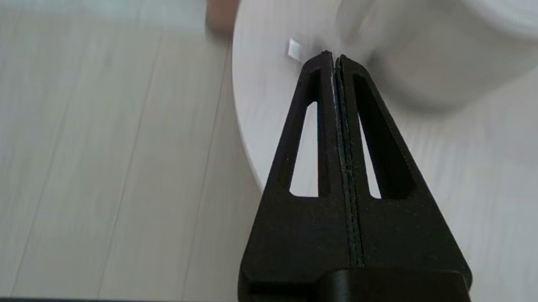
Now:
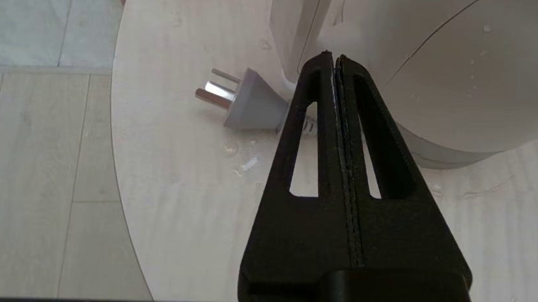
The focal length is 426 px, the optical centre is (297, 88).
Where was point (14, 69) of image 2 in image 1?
[103, 16]
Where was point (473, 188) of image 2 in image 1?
[443, 130]
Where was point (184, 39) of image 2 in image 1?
[277, 16]
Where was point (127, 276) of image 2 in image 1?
[178, 196]
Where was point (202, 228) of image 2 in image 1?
[279, 127]
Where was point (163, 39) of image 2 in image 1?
[265, 14]
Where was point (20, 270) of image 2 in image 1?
[97, 177]
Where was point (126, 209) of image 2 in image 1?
[238, 110]
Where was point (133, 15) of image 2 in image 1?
out of view
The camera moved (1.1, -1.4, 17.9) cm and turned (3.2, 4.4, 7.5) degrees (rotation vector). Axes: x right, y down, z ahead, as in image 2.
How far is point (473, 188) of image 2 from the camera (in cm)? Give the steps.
Match in image 1: (443, 130)
Lens distortion: small
Without the rotation = (443, 130) rotated by (-3.2, -4.4, -7.5) degrees = (414, 136)
Shift in x = 414 - 473 = -59 px
Pixels from centre = 414 - 297 = 117 px
Depth = (focal length * move right - pixels from centre * move ahead) / shift = (426 * 1.1 - 117 * 17.9) / (-59) = (468.6 - 2094.3) / (-59) = -1625.7 / (-59) = 27.6 cm
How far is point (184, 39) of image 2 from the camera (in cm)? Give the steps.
Match in image 1: (277, 16)
Lens distortion: small
Without the rotation = (277, 16) rotated by (-3.2, -4.4, -7.5) degrees = (237, 45)
Shift in x = 237 - 184 = 53 px
Pixels from centre = 237 - 297 = -60 px
Depth = (focal length * move right - pixels from centre * move ahead) / shift = (426 * 1.1 - (-60) * 17.9) / 53 = (468.6 - (-1074)) / 53 = 1542.6 / 53 = 29.1 cm
